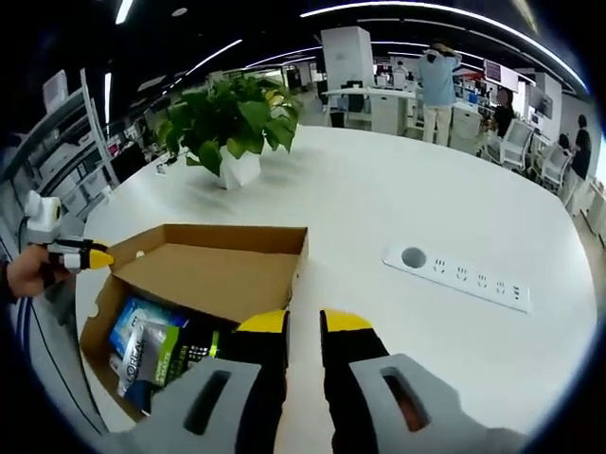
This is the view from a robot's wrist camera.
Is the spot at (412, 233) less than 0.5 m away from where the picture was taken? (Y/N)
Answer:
Y.
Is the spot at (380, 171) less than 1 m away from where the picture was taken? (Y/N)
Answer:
Y.
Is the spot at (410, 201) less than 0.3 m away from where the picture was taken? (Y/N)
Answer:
N.
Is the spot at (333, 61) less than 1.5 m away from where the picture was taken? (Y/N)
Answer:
N.
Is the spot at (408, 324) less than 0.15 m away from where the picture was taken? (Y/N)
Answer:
N.
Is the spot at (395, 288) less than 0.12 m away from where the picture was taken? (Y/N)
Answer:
N.
